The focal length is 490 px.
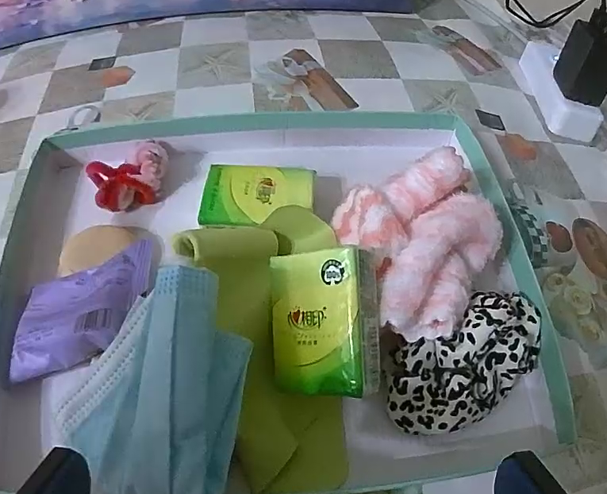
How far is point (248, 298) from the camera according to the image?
0.228 metres

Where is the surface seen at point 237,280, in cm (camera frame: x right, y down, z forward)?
(-3.1, 1.6, 23.2)

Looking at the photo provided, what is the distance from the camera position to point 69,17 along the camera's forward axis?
0.440 meters

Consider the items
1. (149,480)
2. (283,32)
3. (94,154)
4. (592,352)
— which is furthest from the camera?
(283,32)

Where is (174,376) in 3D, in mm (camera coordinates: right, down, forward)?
(-45, 45, 162)

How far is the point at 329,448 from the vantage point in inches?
8.53

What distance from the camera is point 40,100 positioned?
0.377 metres

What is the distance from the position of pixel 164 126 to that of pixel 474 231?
207 mm

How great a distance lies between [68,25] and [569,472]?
0.584 meters

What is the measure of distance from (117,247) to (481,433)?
222mm

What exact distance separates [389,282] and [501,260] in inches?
4.00

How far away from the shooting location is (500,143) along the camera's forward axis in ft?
1.193

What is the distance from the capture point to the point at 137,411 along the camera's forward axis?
0.525ft

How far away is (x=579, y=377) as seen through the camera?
25.1 centimetres

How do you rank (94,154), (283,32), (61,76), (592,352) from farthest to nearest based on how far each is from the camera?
1. (283,32)
2. (61,76)
3. (94,154)
4. (592,352)

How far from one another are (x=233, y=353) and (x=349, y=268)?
59mm

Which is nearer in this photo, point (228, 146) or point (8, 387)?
point (8, 387)

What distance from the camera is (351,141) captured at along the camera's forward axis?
338 mm

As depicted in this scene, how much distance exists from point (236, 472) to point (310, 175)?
173 mm

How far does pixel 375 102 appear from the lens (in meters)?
0.378

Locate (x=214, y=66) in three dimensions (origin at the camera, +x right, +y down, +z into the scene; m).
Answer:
(-0.075, -0.158, 0.399)

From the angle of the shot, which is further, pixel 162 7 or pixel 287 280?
pixel 162 7

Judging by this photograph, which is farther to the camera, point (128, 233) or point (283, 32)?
point (283, 32)
